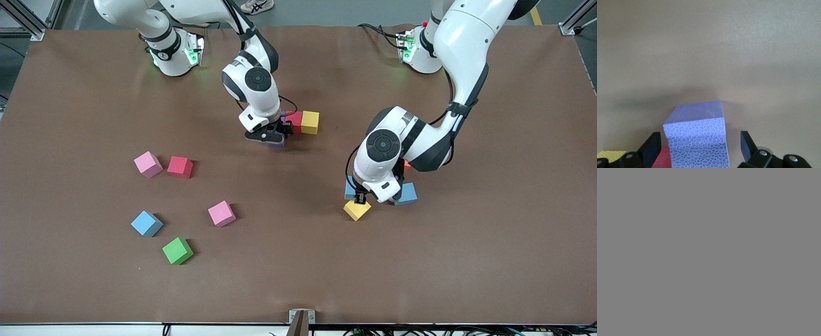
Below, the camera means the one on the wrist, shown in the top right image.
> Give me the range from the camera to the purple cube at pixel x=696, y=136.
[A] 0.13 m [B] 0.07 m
A
